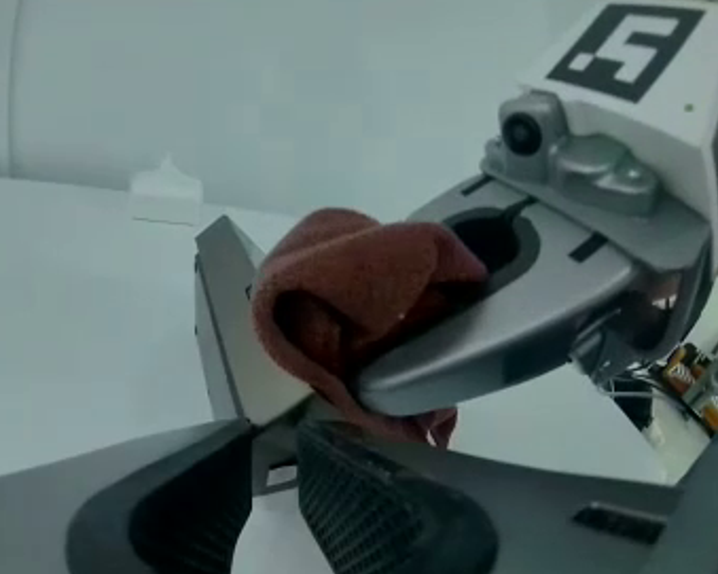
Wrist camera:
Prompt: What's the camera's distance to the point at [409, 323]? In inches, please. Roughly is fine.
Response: It's roughly 4 inches from the lens.

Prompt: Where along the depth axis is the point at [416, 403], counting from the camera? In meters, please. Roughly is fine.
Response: Close to 0.11 meters.

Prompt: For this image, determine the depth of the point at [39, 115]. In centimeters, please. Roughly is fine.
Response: 31 centimeters, roughly.

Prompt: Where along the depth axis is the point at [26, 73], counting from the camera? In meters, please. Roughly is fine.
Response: It's 0.27 meters away.

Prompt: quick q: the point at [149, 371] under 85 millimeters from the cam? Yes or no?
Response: No

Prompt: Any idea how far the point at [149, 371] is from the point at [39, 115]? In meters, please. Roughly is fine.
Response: It's about 0.53 meters.

